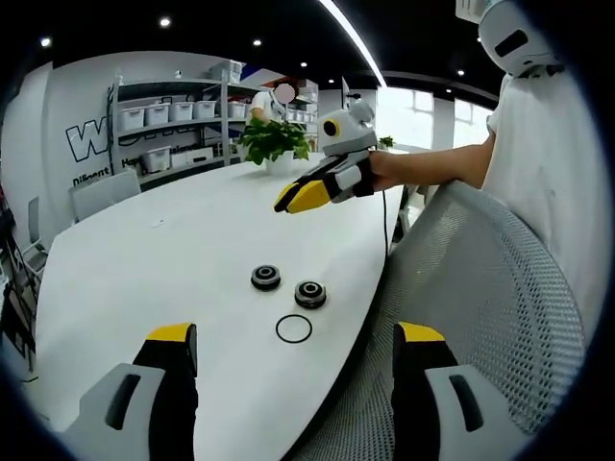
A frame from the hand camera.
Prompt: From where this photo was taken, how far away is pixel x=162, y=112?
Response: It's 147.6 centimetres away.

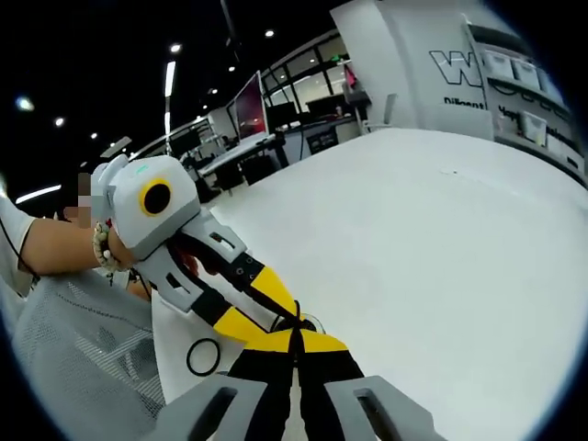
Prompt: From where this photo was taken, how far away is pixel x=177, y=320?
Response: It's 19.8 centimetres away.

